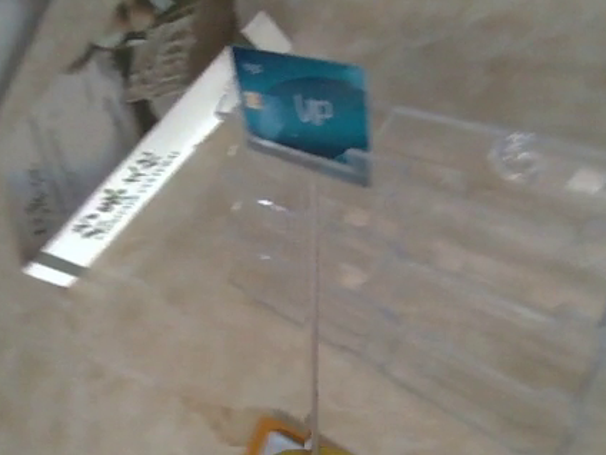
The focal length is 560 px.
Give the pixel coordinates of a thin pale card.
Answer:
(315,349)

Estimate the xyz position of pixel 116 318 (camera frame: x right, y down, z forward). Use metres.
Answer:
(-0.141, 0.069, 0.422)

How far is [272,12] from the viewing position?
0.458 meters

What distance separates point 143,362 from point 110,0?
0.422 meters

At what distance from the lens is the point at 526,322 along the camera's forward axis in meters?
0.261

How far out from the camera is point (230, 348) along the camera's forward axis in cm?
35.1

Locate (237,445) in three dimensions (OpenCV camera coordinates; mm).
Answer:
(-38, 127, 320)

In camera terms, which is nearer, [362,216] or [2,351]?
[362,216]

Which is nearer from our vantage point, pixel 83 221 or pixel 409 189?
pixel 409 189

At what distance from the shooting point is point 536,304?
0.859 feet

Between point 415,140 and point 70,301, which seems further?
point 70,301

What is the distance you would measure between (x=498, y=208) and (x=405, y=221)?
2.02 inches

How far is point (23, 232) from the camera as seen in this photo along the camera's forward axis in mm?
462

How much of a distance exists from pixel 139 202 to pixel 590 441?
0.353 m

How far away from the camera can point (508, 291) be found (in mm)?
272

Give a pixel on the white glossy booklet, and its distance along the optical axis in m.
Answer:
[150,180], 0.443 m

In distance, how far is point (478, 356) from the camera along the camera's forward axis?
0.267 m

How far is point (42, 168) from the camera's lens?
0.483 metres

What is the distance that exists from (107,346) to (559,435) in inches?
12.31
